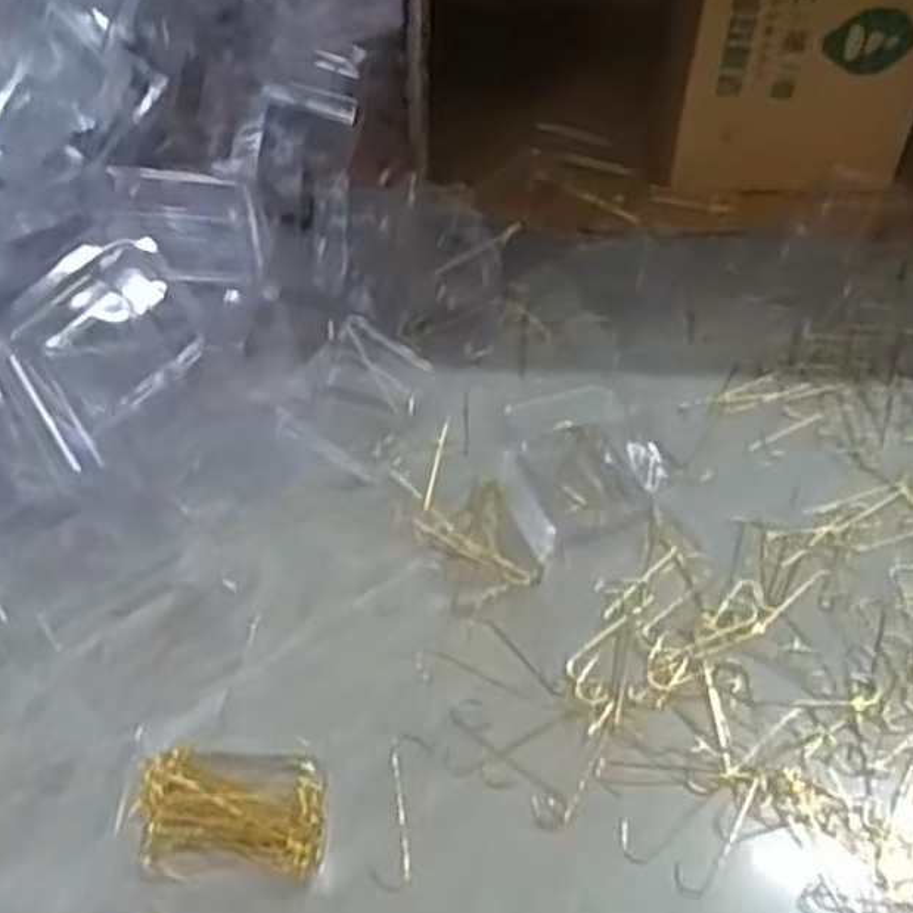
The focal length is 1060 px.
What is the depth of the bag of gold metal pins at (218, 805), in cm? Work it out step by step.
Edges: (133, 805), (327, 819)
Physical span ≈ 7.2 cm
Span in the image = √((327 − 133)² + (819 − 805)²) = 195 px
Distance from the camera = focal length × physical span ÷ span in the image = 1060 × 7.2 ÷ 195 = 39.1 cm
